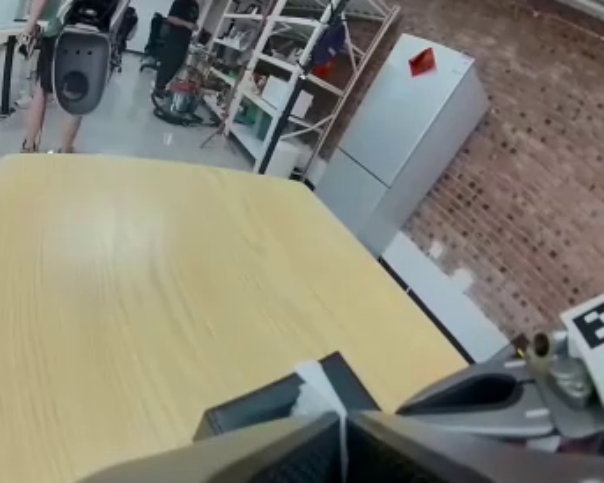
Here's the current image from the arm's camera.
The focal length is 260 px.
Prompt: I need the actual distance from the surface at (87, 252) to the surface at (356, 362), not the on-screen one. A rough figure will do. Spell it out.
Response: Thirty-three centimetres

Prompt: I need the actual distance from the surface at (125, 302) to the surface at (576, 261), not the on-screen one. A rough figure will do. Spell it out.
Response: One hundred ninety-seven centimetres

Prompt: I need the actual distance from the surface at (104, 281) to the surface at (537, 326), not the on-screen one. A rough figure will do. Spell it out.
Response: Two hundred centimetres

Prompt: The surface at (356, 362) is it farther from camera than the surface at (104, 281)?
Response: Yes

